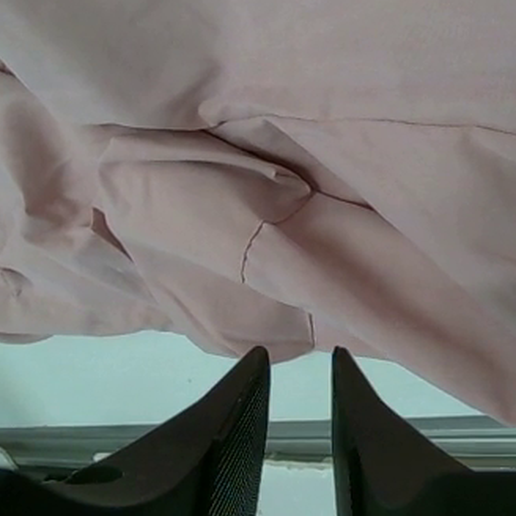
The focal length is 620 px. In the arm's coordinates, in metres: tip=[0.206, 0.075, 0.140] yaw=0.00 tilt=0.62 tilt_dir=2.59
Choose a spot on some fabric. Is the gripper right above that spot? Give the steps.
Fabric: pixel (472, 142)
Spot straight below the gripper: (468, 189)
Gap right in the image: about -0.003 m
Gap up in the image: about 0.015 m
Image right, in the arm's axes = (cos(yaw), sin(yaw)) = (cos(0.00), sin(0.00)) = (1.000, 0.000)
Image up, in the arm's axes = (-sin(yaw), cos(yaw)) = (0.000, 1.000)
Move = gap right * image right + gap up * image up = -0.003 * (1.000, 0.000) + 0.015 * (0.000, 1.000) = (-0.003, 0.015) m
Goal = tip + move = (0.206, 0.075) + (-0.003, 0.015) = (0.203, 0.090) m
Distance to move = sqrt((-0.003)^2 + 0.015^2) = 0.015 m
Lined up (within 0.02 m)? 0.015 < 0.02, so yes
